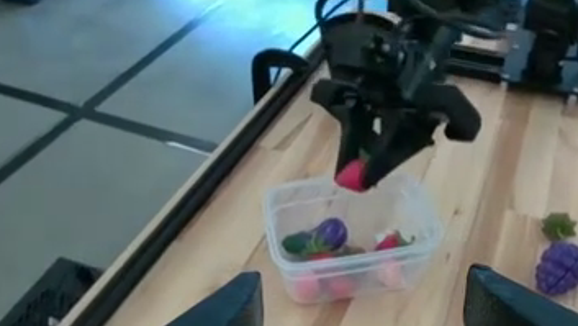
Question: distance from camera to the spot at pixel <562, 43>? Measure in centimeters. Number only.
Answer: 80.7

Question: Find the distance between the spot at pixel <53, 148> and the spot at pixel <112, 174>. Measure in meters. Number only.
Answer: 0.341

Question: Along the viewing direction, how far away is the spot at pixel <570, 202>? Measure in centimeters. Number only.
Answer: 66.6

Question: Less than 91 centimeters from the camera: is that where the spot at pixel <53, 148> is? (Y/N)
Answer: N

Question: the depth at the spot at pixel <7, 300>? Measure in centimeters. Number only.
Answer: 159.6

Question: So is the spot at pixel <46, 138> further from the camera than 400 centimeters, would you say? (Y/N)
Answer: N

